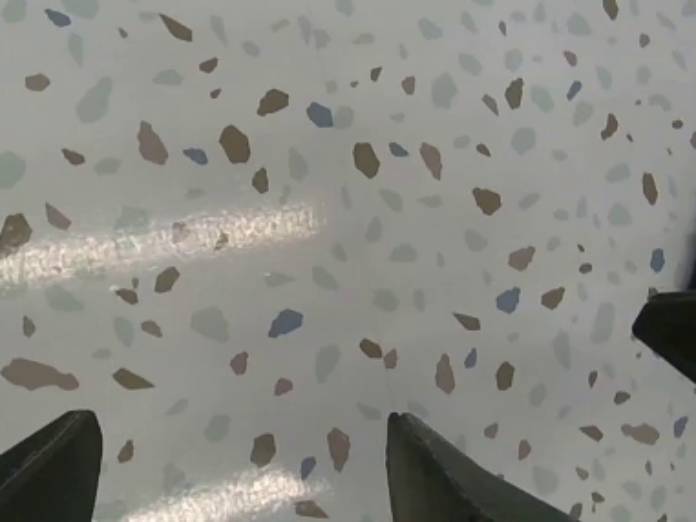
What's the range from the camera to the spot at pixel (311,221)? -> 35.4 centimeters
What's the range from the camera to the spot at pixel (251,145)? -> 34.5 centimeters
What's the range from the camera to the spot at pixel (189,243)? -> 32.3 centimeters
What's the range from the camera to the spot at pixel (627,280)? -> 44.9 centimeters
